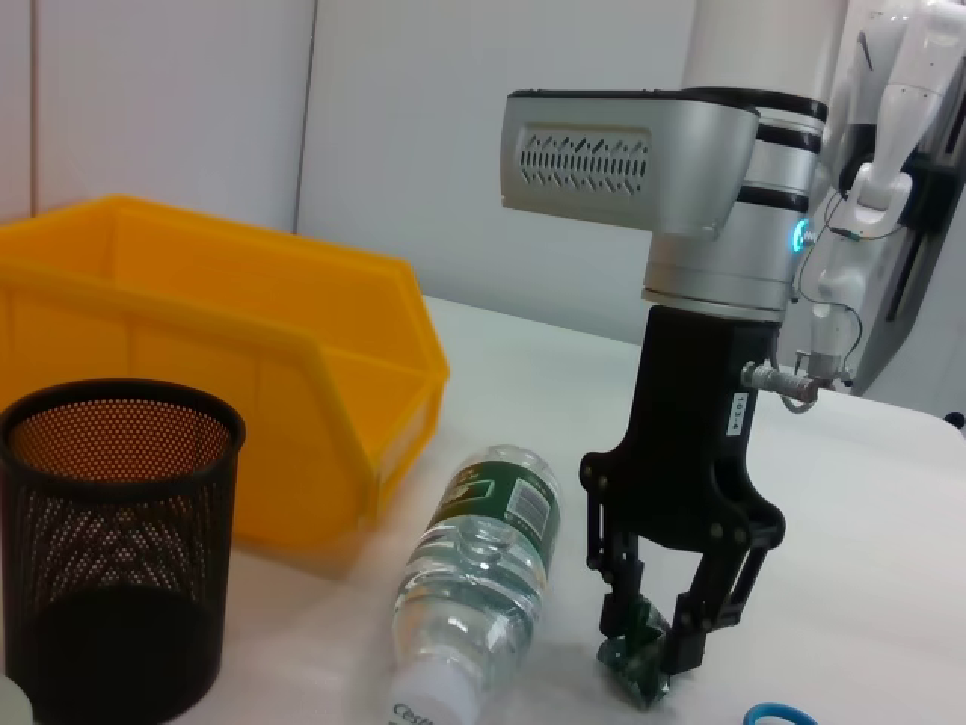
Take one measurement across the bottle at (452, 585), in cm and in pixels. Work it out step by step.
Physical size ≈ 5.7 cm
Edge pixels: (405, 572), (540, 609)
Size in the image = √((540 − 405)² + (609 − 572)²) = 140 px
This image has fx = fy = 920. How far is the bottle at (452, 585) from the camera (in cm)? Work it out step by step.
Distance = focal length × physical size ÷ size in the image = 920 × 5.7 ÷ 140 = 37.5 cm
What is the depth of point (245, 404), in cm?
41.5
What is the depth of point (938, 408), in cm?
201.1
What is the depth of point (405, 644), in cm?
34.8
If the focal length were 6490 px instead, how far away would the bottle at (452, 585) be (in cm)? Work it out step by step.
Distance = focal length × physical size ÷ size in the image = 6490 × 5.7 ÷ 140 = 264.2 cm
